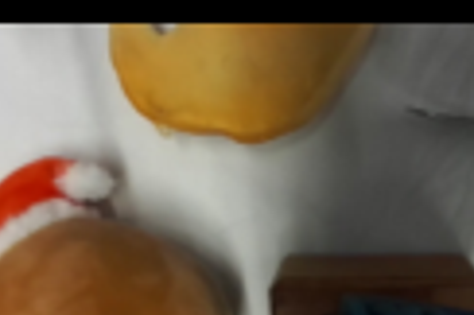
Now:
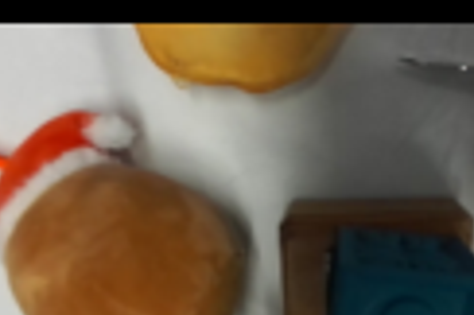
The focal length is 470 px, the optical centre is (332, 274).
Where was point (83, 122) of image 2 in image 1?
[56, 171]
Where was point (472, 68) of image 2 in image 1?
out of view
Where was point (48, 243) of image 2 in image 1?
[5, 311]
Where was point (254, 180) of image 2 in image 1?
[246, 234]
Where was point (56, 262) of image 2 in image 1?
out of view
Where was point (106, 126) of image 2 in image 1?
[82, 175]
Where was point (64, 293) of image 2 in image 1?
out of view
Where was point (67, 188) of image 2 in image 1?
[32, 248]
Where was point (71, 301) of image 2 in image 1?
out of view
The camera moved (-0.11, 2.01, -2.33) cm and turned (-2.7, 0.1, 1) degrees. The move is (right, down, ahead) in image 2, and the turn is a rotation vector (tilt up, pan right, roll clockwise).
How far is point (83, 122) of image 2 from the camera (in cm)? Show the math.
In image 1: (56, 171)
Lens distortion: small
Without the rotation = (56, 171) rotated by (2.7, -0.1, -1) degrees = (50, 152)
Disparity in x = 50 - 83 = -33 px
Pixels from centre = 50 - 332 = -282 px
Depth = (focal length · move right - pixels from centre · move ahead) / disparity = (470 · (-0.11) - (-282) · (-2.33)) / (-33) = (-51.7 - 657.06) / (-33) = -708.76 / (-33) = 21.5 cm
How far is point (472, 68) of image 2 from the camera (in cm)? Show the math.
In image 1: out of view, so can't triangulate
Estimated depth ≈ 22.4 cm
